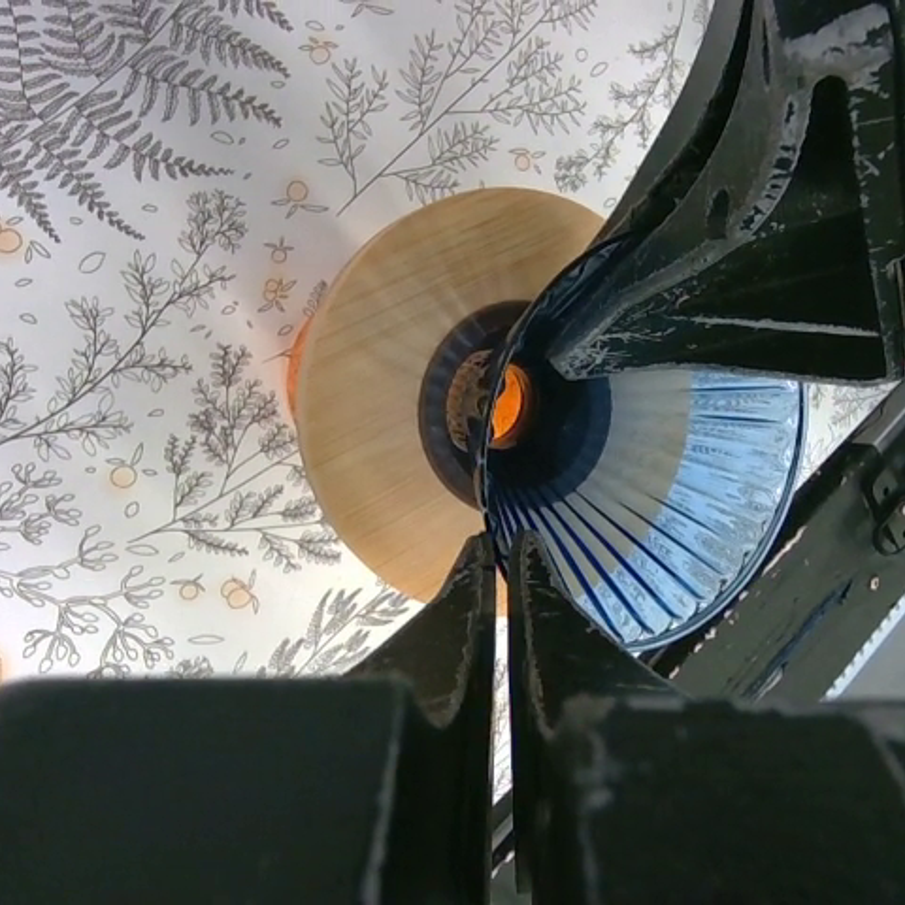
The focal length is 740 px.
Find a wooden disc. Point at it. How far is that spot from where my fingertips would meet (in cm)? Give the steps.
Where the fingertips would meet: at (502, 552), depth: about 14.9 cm
Wooden disc: at (470, 253), depth: about 19.2 cm
Ahead = object depth - fingertip depth = 19.2 - 14.9 = 4.3 cm
Right of the fingertips: about -0.9 cm
Down from the fingertips: about -7.2 cm
Distance = sqrt(ahead^2 + right^2 + down^2) = sqrt(4.3^2 + (-0.9)^2 + (-7.2)^2) = 8.4 cm
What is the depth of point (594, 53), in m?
0.358
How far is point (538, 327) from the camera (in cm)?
17.6
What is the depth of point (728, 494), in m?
0.200
